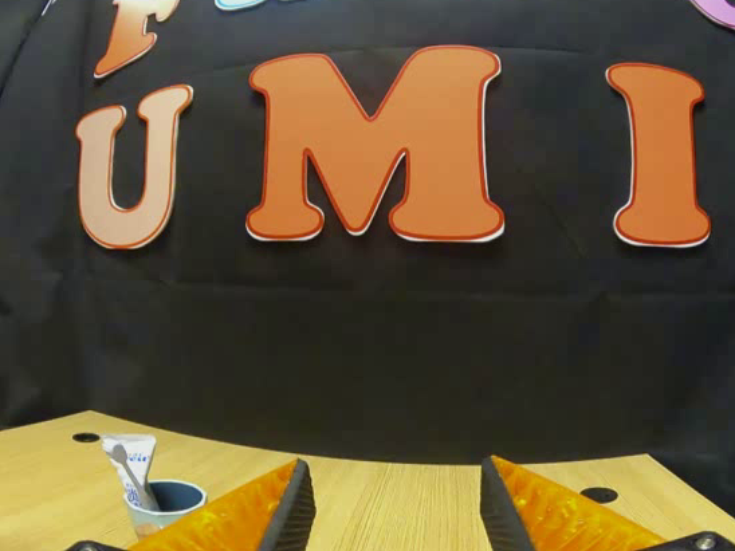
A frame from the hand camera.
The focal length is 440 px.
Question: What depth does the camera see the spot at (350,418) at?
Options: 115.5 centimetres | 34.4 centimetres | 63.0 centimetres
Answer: 63.0 centimetres

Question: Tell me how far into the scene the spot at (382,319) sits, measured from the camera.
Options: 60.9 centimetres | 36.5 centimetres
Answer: 60.9 centimetres

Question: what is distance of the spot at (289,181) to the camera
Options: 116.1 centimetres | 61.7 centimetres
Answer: 61.7 centimetres

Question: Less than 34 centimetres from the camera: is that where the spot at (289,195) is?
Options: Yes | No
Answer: No

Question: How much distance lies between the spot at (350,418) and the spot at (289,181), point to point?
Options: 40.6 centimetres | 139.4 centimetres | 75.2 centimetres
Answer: 40.6 centimetres

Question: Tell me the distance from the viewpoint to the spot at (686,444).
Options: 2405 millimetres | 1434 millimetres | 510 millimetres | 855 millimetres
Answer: 510 millimetres

